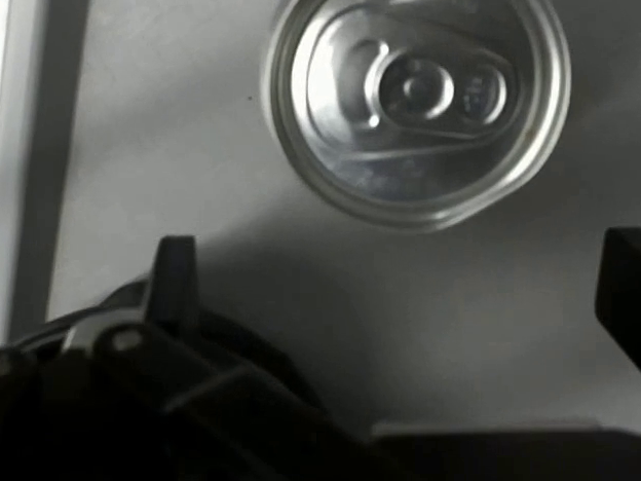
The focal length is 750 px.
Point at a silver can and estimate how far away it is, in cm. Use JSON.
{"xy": [417, 74], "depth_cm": 13.4}
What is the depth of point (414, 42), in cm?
13.3
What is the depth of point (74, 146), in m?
0.25
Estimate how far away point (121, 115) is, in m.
0.24
